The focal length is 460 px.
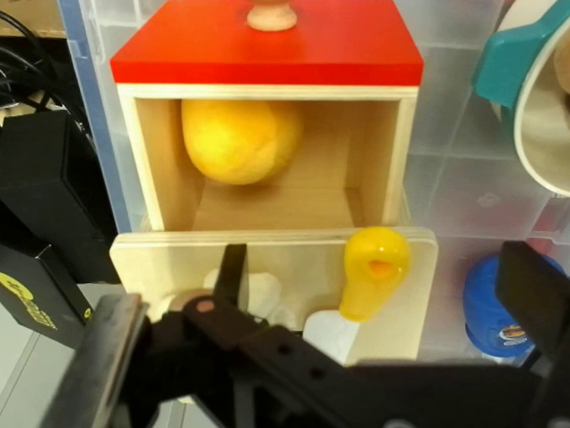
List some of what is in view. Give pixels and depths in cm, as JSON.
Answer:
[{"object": "small glossy yellow toy", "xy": [374, 269], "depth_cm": 18.8}, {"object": "drawer", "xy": [332, 43], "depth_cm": 18.2}, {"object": "round yellow-orange plushy", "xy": [240, 140], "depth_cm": 21.5}]

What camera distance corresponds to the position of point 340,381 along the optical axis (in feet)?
0.262

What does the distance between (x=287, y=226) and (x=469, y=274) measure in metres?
0.175

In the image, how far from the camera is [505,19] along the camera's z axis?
0.783ft

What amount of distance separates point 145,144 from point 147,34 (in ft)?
0.152

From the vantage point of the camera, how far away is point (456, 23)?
0.250 m

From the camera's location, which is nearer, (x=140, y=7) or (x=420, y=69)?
(x=420, y=69)

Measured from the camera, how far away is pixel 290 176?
0.301 meters

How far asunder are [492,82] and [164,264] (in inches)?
6.90

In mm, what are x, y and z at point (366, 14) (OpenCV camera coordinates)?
(37, -91, 210)

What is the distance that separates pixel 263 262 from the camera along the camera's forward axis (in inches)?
8.41

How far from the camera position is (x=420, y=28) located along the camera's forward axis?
9.98 inches

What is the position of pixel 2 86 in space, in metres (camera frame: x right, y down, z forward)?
(-0.248, -0.112, 0.408)

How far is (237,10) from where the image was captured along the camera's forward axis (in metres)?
0.219

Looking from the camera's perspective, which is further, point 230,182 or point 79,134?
point 79,134

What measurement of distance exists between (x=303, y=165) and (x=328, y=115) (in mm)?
39

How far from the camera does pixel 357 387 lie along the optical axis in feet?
0.256

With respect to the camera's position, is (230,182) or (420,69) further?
(230,182)
